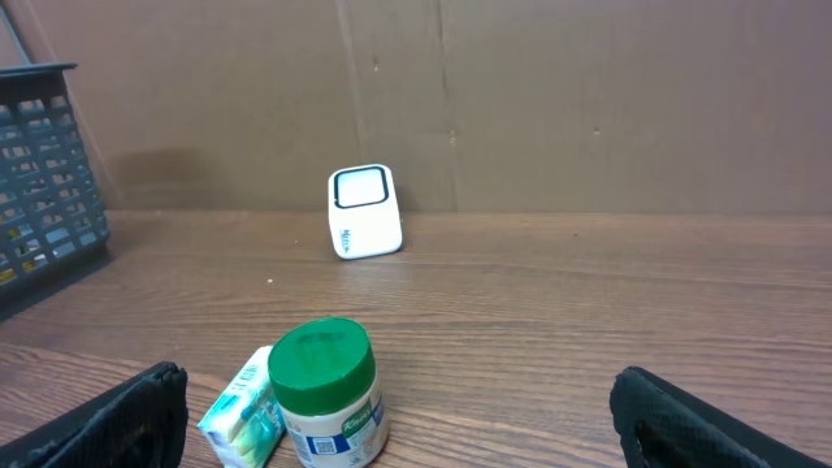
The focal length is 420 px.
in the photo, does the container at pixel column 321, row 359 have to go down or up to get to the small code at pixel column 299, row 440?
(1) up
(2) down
2
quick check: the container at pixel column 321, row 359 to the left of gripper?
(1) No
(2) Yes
2
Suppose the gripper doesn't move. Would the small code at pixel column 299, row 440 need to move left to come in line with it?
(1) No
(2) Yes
1
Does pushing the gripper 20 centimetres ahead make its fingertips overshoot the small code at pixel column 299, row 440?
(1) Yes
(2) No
1
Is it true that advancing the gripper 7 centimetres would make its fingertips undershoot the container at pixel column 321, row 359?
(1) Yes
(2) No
1
